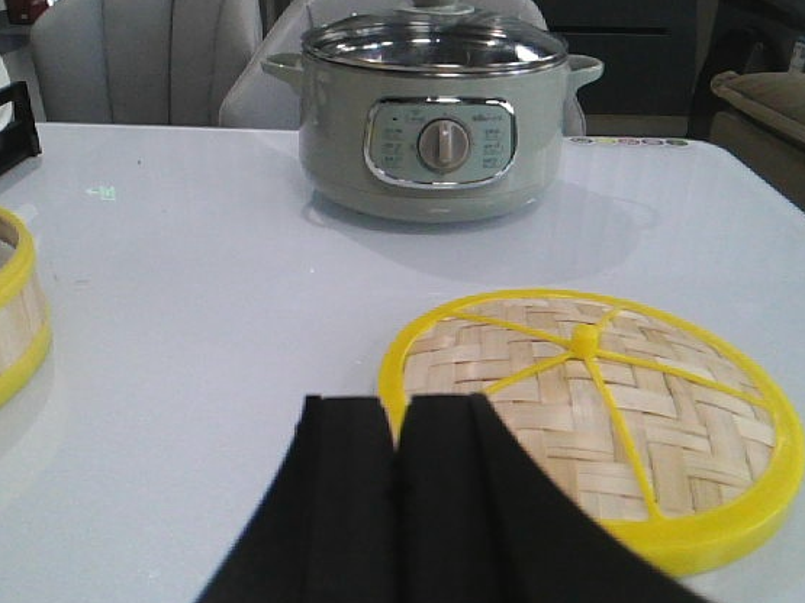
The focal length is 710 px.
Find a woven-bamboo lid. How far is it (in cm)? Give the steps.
Pixel: (589, 419)
Endpoints: (426, 313), (790, 506)
Apparent size = √((790 − 426)² + (506 − 313)²) = 412 px
Actual size ≈ 21.9 cm
Depth = focal length × actual size ÷ apparent size = 710 × 21.9 ÷ 412 = 37.7 cm
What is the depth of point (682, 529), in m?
0.305
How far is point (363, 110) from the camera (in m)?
0.568
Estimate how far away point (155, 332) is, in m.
0.469
